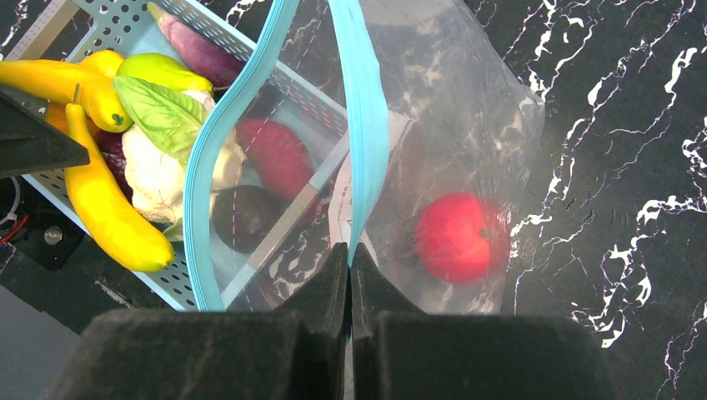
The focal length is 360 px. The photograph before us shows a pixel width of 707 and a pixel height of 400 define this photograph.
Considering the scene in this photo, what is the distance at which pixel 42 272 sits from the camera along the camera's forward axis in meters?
0.38

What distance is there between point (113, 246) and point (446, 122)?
30.1 centimetres

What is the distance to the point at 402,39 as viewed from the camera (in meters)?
0.36

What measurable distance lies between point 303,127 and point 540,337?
12.44 inches

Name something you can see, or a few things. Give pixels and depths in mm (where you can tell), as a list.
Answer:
- purple eggplant (196, 48): 350 mm
- red apple (457, 237): 341 mm
- clear zip-top bag (450, 108)
- teal zipper strip (363, 125)

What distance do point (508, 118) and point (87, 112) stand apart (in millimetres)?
372

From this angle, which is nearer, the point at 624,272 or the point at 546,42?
the point at 624,272

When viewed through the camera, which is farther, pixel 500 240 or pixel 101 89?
pixel 500 240

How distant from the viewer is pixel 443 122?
35.2cm

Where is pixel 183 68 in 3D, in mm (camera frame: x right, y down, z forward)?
(-157, -124, 329)

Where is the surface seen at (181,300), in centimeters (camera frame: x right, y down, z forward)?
(-13.9, 7.8, 29.0)

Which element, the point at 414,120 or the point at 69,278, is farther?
the point at 69,278

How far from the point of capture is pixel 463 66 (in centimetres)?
36.1

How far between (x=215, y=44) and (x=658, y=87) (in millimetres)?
440

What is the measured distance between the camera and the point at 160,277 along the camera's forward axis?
0.30 metres

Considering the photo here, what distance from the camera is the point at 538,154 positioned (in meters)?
0.35

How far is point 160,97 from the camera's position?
10.27 inches

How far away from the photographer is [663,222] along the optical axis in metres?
0.34
